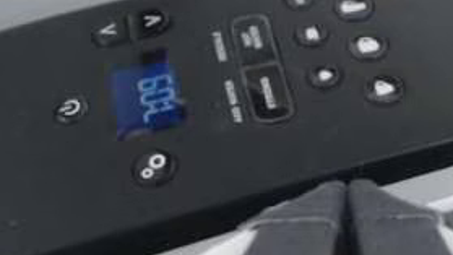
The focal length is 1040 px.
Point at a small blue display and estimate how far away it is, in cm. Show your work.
Position in the image: (146, 90)
Edges: (114, 103), (177, 87)
Size in the image = √((177 - 114)² + (103 - 87)²) = 65 px
Physical size ≈ 1.6 cm
Depth = focal length · physical size / size in the image = 1040 · 1.6 / 65 = 25.6 cm
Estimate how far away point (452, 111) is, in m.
0.254
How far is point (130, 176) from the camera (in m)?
0.246
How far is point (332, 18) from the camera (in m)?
0.274
